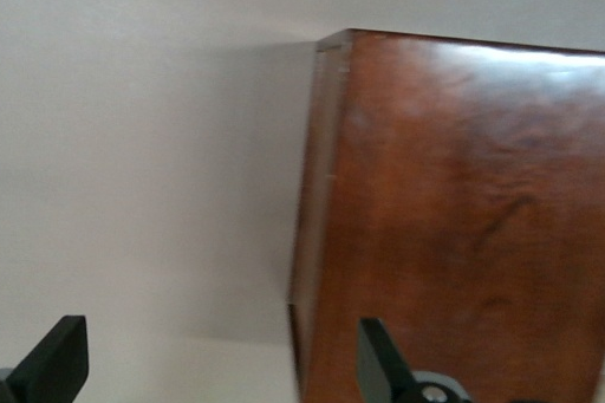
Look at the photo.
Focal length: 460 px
Which direction and how far sideways to align the fingertips with the box near x=459, y=235?
(1) 17.9 centimetres to the right
(2) 17.9 centimetres to the left
(1)
Suppose you drive the end effector forward by 10 centimetres. Would you still come up short of the box near x=459, y=235?
(1) Yes
(2) No
(1)
